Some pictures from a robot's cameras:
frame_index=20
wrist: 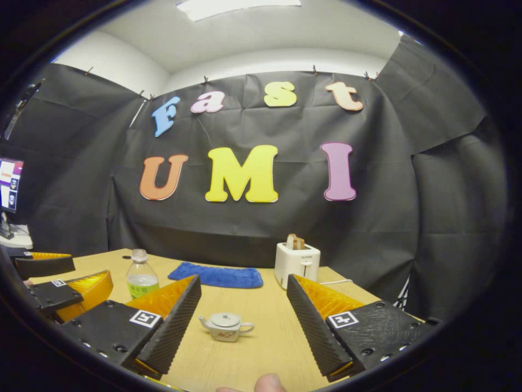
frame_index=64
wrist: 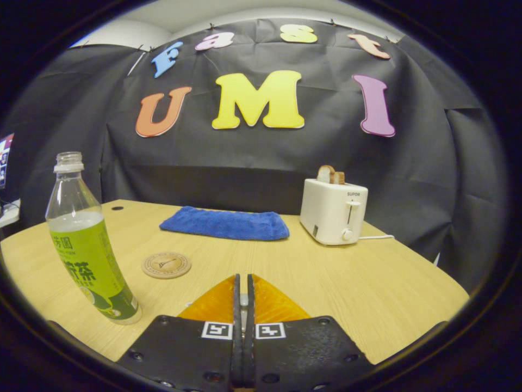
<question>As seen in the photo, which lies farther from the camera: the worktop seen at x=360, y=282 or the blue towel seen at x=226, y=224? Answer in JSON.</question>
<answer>{"value": "blue towel"}</answer>
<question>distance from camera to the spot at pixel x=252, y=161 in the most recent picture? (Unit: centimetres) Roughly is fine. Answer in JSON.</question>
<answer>{"value_cm": 61}</answer>
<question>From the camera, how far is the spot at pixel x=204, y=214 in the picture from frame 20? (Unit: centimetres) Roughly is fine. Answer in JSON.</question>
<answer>{"value_cm": 80}</answer>
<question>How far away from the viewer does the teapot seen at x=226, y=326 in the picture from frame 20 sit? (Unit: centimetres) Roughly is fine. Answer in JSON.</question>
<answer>{"value_cm": 22}</answer>
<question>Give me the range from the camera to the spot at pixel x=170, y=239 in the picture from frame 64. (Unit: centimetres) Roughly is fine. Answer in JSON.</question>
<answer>{"value_cm": 37}</answer>
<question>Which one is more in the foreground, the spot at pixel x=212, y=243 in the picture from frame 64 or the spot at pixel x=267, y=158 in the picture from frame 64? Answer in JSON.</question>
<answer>{"value": "spot at pixel x=212, y=243 in the picture from frame 64"}</answer>
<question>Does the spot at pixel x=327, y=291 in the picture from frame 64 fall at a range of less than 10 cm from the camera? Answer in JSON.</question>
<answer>{"value": false}</answer>
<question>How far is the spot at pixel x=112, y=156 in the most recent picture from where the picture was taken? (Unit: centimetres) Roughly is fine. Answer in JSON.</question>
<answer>{"value_cm": 70}</answer>
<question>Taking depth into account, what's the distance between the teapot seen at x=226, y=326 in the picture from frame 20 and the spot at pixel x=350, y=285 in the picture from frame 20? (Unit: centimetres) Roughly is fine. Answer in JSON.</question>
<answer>{"value_cm": 51}</answer>
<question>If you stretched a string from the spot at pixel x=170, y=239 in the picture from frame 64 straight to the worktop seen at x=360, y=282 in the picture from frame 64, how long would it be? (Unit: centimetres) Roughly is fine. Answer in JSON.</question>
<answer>{"value_cm": 42}</answer>
